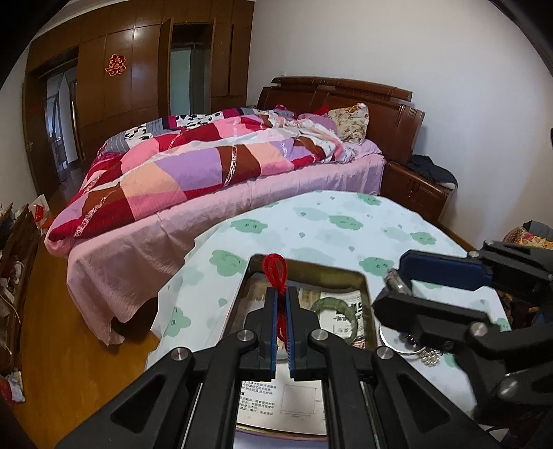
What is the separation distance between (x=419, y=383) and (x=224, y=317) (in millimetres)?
221

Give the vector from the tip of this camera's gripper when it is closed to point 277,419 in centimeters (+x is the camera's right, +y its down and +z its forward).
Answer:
(-0.1, 13.2, 1.1)

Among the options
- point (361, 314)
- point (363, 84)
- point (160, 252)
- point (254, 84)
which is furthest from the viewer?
point (254, 84)

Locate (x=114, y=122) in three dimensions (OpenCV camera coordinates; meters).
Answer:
(-2.192, -1.548, 1.886)

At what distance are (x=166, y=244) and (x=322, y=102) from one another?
1909 mm

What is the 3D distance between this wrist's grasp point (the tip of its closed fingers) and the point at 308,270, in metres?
0.142

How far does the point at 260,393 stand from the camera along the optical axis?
16.4 centimetres

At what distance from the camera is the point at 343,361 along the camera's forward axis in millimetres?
63

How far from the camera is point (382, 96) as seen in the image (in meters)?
1.336

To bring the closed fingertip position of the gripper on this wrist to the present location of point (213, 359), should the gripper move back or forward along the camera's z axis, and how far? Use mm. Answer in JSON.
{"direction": "back", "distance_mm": 66}

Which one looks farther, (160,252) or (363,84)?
(363,84)

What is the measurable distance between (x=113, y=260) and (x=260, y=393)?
2.185ft

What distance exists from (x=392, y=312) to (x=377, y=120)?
1.798 metres

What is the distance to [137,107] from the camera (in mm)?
1993

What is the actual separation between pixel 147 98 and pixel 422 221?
3.254 m

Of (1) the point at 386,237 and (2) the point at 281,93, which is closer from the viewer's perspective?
(1) the point at 386,237

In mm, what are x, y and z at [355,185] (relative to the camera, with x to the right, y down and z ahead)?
(481, -329, 1241)

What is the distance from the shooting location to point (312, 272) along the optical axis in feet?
0.878

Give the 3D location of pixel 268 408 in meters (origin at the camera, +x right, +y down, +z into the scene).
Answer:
(-0.010, 0.159, 0.151)

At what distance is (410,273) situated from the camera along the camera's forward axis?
4.21 inches

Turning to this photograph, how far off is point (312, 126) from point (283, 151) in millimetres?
451

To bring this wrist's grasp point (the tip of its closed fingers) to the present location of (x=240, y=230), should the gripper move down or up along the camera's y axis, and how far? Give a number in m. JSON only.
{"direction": "up", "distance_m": 0.048}

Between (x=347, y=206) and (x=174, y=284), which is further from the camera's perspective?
(x=347, y=206)

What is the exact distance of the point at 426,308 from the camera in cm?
6.6

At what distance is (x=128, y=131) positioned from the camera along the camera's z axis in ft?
4.325

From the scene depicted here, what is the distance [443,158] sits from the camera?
4.066ft

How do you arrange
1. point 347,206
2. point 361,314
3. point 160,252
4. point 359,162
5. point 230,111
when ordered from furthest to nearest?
1. point 230,111
2. point 359,162
3. point 160,252
4. point 347,206
5. point 361,314
